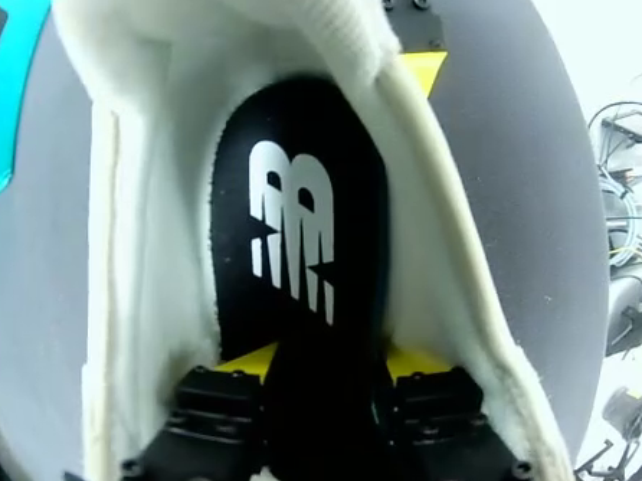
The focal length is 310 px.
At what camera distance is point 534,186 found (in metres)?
0.127

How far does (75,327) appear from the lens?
0.141 metres

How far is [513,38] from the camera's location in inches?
4.91

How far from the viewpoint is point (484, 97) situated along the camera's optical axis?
0.416ft

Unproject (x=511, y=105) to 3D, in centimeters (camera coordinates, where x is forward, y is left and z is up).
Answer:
(12.6, -10.1, 7.1)

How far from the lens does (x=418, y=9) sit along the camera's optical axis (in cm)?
7.3

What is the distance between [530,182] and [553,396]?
13.5cm

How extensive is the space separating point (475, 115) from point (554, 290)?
10.3 centimetres

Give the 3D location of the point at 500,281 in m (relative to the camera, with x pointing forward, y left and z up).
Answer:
(0.129, -0.087, -0.020)

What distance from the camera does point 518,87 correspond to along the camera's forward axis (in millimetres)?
126

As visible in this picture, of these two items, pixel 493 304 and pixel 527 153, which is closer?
pixel 493 304

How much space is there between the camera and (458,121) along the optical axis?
0.128 m

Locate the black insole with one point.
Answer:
[297,223]

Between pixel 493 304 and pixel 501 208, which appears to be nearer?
pixel 493 304

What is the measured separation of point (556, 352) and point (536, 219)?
8.1cm

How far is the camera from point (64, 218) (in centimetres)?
13.8

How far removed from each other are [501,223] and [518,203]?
0.015 metres
